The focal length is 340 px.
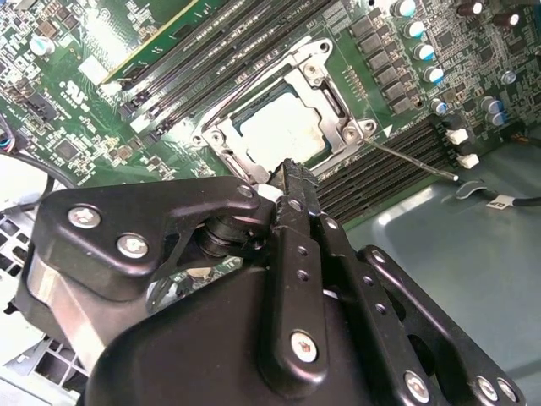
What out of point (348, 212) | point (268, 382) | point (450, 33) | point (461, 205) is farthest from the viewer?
point (348, 212)

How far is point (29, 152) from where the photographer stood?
21.6 cm

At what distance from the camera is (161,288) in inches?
11.46

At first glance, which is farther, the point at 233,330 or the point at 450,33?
the point at 450,33

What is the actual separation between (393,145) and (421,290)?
0.420 feet

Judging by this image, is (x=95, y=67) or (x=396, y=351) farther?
(x=95, y=67)

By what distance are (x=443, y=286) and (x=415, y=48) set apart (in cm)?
13.2

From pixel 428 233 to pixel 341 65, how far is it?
4.57 inches

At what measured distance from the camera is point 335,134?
205 millimetres

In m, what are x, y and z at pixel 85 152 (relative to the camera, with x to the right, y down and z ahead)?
(-0.120, -0.032, 0.218)

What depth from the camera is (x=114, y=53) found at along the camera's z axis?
18.8 cm

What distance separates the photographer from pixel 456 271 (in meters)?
0.18

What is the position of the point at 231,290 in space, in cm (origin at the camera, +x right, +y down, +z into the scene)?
(-0.9, 2.0, 7.7)

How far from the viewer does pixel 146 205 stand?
0.276 ft

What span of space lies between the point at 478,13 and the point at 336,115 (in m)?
0.09

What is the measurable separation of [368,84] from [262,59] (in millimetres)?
64

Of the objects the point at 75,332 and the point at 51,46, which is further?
the point at 51,46

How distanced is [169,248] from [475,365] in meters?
0.09

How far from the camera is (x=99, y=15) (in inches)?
7.02

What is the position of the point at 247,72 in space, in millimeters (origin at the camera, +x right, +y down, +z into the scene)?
(-12, -74, 193)

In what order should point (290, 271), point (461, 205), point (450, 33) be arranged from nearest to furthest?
point (290, 271)
point (450, 33)
point (461, 205)

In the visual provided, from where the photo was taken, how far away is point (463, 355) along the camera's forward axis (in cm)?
8.7

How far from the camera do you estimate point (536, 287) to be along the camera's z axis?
15.0 cm
